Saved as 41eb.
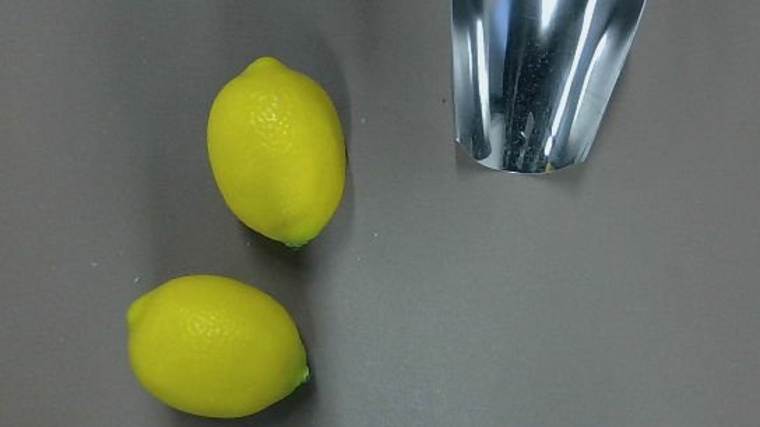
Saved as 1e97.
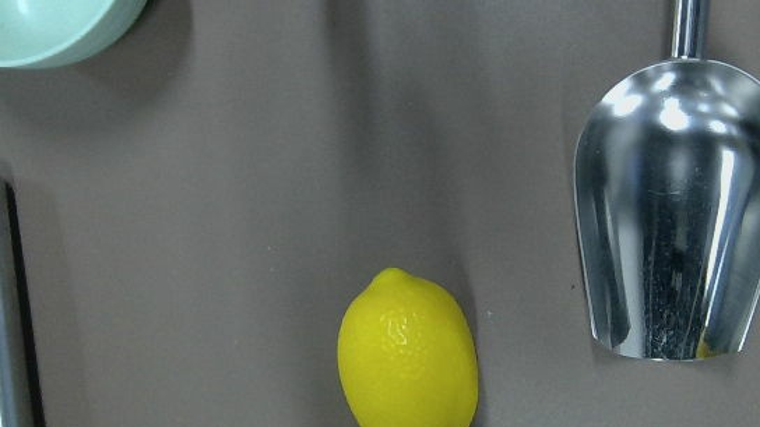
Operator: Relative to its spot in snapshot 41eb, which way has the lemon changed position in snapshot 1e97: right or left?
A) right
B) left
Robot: A)
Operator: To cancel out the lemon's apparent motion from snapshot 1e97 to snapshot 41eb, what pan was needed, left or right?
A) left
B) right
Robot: A)
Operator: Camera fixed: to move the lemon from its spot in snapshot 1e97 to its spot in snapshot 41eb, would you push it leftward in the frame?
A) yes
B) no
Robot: A)
